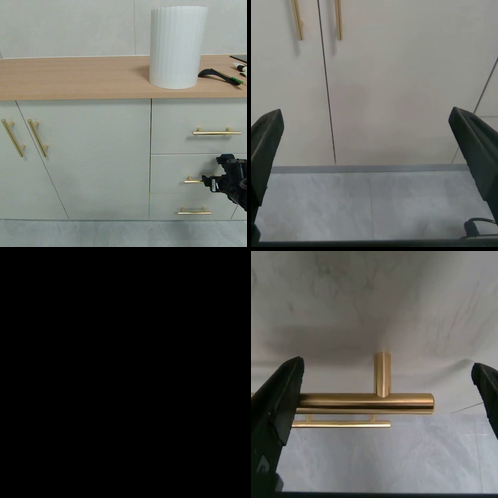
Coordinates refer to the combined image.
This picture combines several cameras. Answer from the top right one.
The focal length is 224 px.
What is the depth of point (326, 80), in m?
0.556
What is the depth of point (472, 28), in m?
0.475
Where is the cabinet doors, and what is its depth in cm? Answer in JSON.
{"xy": [407, 75], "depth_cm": 54.8}
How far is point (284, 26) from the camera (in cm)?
47.2
